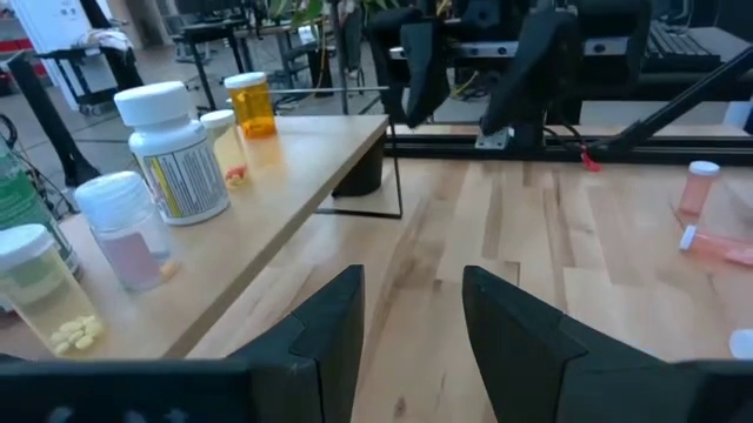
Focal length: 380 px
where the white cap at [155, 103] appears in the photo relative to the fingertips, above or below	Above
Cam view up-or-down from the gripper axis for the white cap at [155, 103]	Up
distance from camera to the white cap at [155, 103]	238 mm
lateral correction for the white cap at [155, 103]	Left
